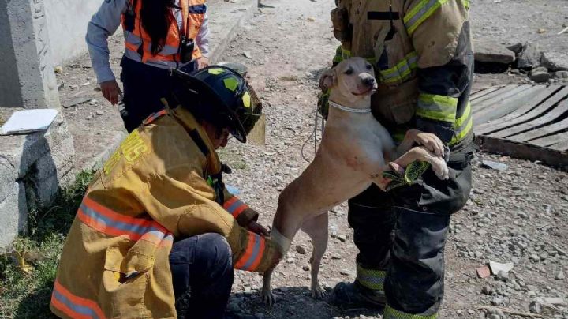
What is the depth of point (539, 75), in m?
7.543
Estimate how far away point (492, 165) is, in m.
5.457
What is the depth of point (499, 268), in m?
4.051
